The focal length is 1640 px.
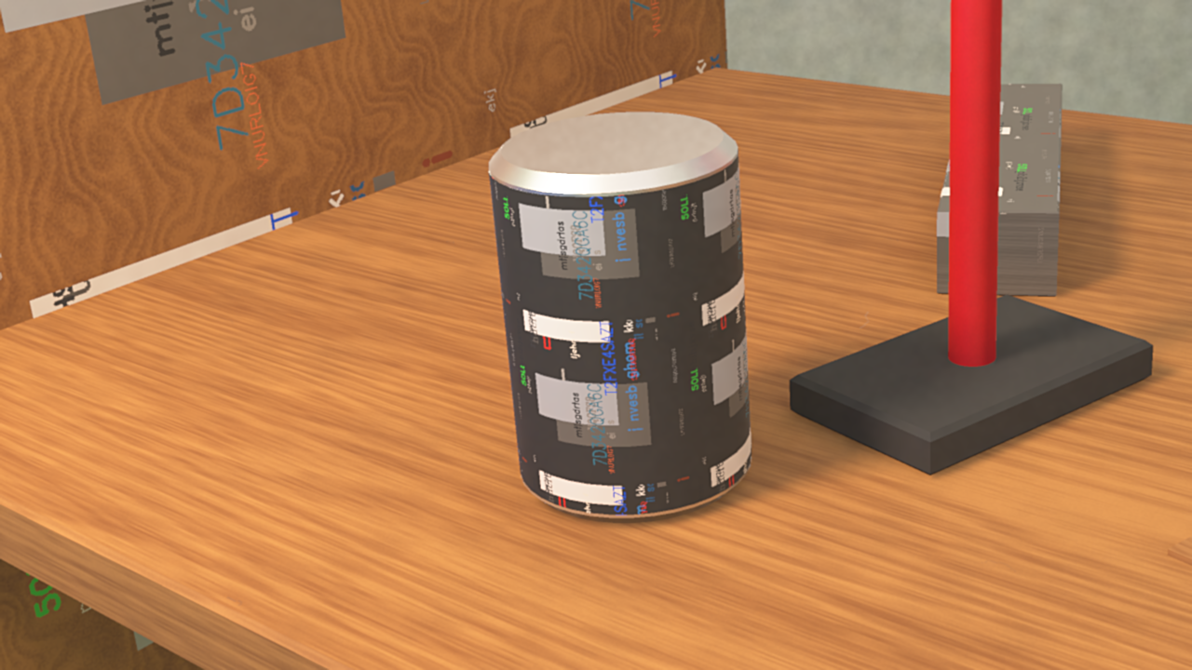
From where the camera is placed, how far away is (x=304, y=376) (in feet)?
2.037

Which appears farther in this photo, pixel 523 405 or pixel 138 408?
pixel 138 408

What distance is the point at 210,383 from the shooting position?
62.1cm

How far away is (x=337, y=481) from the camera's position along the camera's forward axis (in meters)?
0.538

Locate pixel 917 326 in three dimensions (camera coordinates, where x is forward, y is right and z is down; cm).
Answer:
(62.1, 12.2, -0.3)

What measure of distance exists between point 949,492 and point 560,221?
147 millimetres

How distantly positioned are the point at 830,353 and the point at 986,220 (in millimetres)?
96

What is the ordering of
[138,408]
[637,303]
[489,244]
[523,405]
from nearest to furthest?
[637,303] < [523,405] < [138,408] < [489,244]

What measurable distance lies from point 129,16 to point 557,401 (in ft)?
1.092

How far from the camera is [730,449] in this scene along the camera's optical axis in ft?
1.637

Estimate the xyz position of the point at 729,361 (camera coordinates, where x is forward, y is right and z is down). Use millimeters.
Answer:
(489, 40, 8)

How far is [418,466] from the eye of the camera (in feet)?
1.782

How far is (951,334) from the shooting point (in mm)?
549

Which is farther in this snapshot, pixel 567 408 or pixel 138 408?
pixel 138 408

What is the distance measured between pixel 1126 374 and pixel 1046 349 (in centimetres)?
2.8

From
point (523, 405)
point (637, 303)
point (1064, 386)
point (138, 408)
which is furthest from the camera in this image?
point (138, 408)

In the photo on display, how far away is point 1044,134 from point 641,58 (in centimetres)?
31.4

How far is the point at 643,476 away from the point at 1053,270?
22.8 centimetres

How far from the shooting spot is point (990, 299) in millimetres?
539

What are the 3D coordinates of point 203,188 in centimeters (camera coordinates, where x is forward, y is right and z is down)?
(75.5, -18.0, -6.7)

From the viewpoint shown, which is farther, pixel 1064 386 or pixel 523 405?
pixel 1064 386

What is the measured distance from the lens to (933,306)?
2.093 ft

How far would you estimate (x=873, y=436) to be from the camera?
20.65 inches
